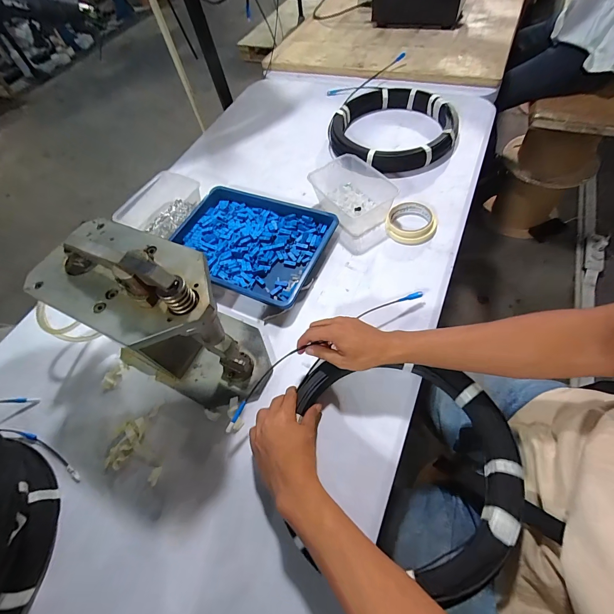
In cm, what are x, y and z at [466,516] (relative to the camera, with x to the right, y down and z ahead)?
(22.2, 29.1, 44.3)

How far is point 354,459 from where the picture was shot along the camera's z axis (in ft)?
1.47

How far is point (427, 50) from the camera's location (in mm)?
985

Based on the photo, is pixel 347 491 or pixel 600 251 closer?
pixel 347 491

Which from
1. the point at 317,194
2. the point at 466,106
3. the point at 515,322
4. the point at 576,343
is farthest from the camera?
the point at 466,106

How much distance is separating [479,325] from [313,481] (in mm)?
277

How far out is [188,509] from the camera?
44.2 centimetres

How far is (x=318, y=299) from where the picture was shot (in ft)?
1.95

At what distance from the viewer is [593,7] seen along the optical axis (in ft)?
2.89

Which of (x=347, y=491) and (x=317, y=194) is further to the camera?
(x=317, y=194)

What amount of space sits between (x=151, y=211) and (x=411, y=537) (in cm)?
82.1

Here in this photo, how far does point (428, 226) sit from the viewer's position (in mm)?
620

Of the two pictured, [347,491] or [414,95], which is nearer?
[347,491]

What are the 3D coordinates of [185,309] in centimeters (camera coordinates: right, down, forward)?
(-13.3, 0.2, 34.7)

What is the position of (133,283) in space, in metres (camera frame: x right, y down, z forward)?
(-0.177, -0.024, 0.325)

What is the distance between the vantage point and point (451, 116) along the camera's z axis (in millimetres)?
728

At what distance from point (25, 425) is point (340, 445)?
1.677 feet

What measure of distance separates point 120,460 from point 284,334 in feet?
1.03

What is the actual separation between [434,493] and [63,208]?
2.51m

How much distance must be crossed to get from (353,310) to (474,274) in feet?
3.39

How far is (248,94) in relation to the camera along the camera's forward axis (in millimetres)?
994

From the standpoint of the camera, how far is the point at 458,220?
0.65m

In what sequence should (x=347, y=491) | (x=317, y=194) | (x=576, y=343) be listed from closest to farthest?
(x=576, y=343), (x=347, y=491), (x=317, y=194)
